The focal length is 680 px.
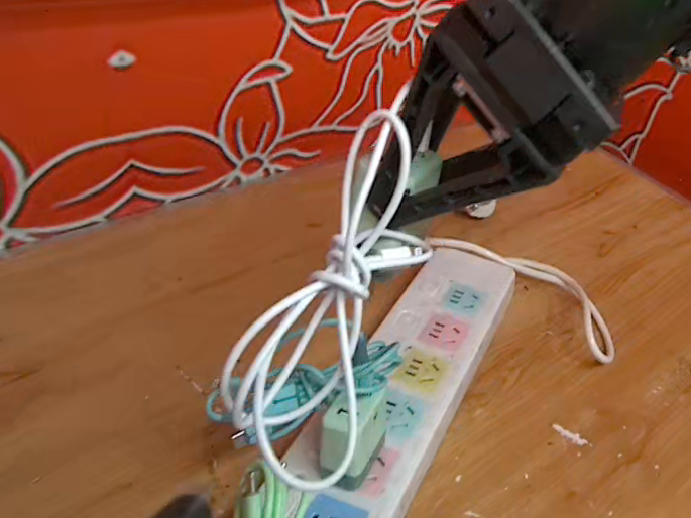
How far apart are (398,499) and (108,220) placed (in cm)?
42.9

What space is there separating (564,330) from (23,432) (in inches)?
15.48

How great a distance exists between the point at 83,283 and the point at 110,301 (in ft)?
0.111

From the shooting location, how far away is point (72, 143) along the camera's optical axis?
690 mm

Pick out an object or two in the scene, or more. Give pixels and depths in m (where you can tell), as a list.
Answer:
- held plug (423, 175): 0.264 m
- white power strip (400, 478): 0.456 m
- knotted white cable (317, 311)

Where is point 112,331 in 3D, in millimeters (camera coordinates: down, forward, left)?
(44, 604, 163)

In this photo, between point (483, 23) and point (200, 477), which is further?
point (200, 477)

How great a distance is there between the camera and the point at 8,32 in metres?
0.618

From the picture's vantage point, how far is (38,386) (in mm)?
564

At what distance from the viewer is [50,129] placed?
67.5cm

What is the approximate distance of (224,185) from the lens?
2.613 ft

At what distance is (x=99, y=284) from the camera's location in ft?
2.120

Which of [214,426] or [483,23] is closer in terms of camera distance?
[483,23]

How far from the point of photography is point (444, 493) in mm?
482

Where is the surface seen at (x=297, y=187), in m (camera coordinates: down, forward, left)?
(-0.075, 0.770, 0.043)

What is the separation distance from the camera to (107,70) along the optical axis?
67.0 cm

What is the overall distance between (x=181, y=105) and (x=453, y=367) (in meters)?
0.378

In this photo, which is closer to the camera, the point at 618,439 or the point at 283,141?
the point at 618,439
